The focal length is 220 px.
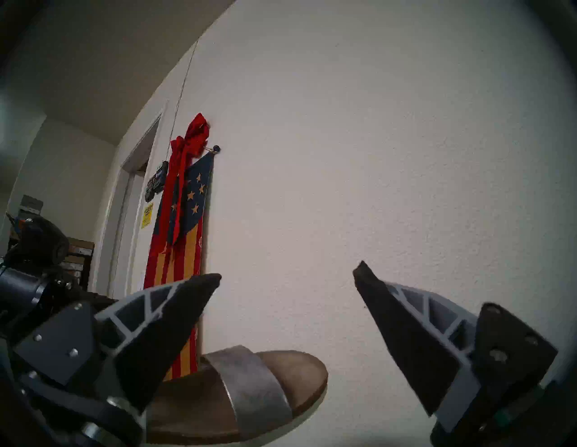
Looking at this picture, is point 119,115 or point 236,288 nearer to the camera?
point 236,288

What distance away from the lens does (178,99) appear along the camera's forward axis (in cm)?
116.1

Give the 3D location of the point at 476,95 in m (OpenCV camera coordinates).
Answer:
(0.284, -0.183, 0.263)

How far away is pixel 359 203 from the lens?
1.125 feet

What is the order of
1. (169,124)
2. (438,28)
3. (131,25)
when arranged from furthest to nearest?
(131,25)
(169,124)
(438,28)

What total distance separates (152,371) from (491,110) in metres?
0.433

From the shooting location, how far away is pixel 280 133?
51.3cm

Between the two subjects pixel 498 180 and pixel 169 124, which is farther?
pixel 169 124

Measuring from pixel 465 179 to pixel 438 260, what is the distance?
4.41 inches

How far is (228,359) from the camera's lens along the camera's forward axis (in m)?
0.150

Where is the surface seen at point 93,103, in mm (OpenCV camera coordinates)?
(-1894, -1141, 1765)

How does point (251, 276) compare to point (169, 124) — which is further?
point (169, 124)

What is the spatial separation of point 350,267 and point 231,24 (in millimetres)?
1456

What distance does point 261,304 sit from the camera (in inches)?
16.13

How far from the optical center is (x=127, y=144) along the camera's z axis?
1.866 metres

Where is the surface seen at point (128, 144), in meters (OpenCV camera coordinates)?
(-1.432, -0.685, 1.825)

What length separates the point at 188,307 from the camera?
0.085 metres

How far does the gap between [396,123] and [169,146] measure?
1008 mm

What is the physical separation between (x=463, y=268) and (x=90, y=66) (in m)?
2.635

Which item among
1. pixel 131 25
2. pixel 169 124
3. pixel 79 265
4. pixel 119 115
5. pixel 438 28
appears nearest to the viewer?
pixel 438 28

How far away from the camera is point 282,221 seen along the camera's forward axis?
1.423 ft

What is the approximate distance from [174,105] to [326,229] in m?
1.271

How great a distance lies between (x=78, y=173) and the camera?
188.1 centimetres
